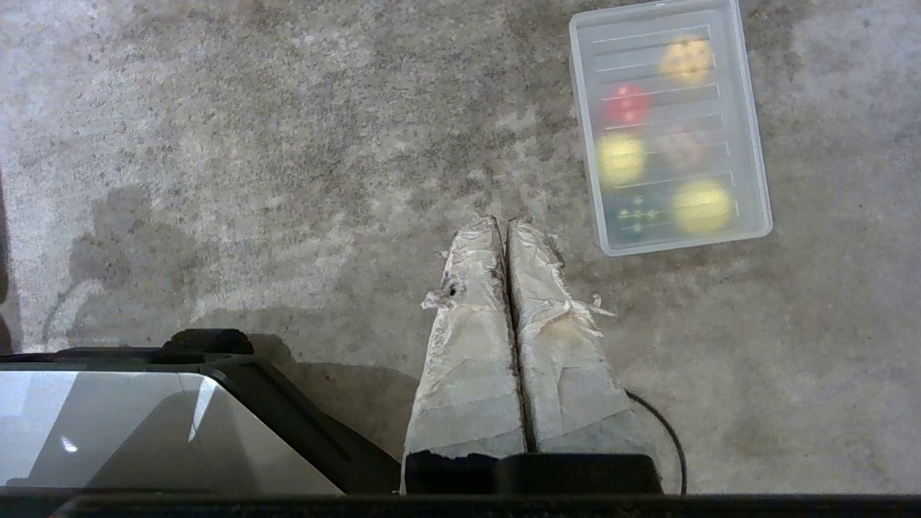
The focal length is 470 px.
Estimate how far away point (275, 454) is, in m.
0.361
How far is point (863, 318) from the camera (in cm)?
57.1
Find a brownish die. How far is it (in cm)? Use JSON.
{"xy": [683, 147], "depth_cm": 52.9}
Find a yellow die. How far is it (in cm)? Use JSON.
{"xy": [685, 61], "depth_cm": 52.7}
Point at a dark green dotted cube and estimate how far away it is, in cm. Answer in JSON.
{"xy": [637, 214], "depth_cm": 53.1}
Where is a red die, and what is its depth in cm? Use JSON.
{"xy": [626, 105], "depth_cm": 53.2}
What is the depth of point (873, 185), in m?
0.571
